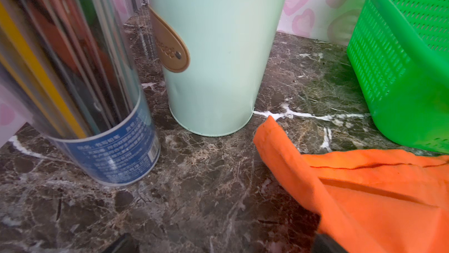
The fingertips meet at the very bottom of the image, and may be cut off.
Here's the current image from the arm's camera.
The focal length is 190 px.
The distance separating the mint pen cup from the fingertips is 119mm.
